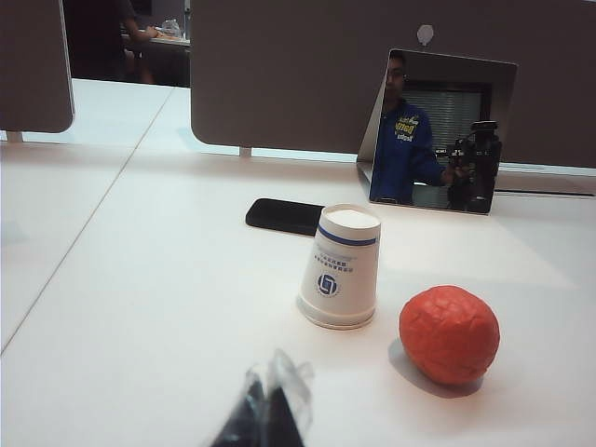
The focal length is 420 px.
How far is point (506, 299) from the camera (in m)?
0.460
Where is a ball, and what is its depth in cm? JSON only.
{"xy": [450, 332], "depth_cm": 30.5}
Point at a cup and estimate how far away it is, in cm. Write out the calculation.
Pixel: (341, 268)
Endpoints: (329, 328), (362, 206)
Size in pixels = √((362 − 329)² + (328 − 206)²) = 126 px
Real size ≈ 11.4 cm
Depth = focal length × real size / size in pixels = 420 × 11.4 / 126 = 38.0 cm
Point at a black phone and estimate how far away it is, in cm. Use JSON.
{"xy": [283, 216], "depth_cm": 56.5}
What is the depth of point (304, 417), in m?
0.293
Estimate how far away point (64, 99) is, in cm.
72.2
